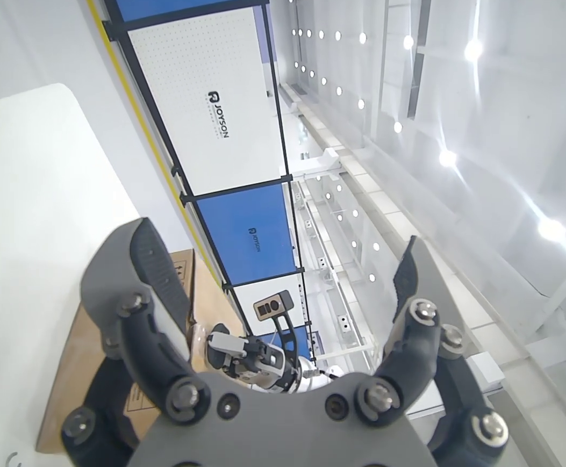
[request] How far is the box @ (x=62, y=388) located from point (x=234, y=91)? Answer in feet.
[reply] 7.5
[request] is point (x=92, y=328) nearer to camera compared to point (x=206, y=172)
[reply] Yep
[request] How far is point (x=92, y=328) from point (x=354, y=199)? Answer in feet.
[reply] 28.8
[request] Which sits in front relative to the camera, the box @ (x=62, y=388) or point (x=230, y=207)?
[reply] box @ (x=62, y=388)
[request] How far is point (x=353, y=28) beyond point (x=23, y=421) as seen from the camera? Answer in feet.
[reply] 22.1
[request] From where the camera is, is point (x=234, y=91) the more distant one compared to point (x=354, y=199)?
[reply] Nope
